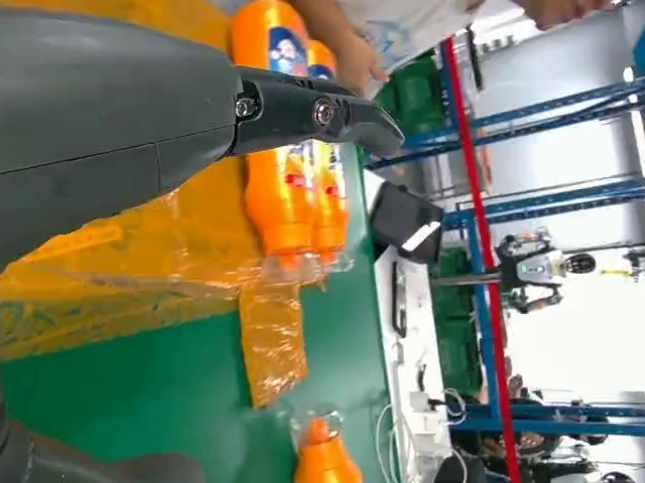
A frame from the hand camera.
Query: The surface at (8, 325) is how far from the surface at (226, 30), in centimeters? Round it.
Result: Straight line: 38 centimeters.
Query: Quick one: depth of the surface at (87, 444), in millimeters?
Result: Depth: 257 millimeters.
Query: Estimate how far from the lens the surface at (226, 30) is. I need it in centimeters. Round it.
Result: It's roughly 47 centimeters from the lens.
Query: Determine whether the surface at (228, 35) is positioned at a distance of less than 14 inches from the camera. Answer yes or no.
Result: No.
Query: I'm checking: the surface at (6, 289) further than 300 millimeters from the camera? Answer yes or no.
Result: No.
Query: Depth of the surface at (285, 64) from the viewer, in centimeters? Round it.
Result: The depth is 43 centimeters.
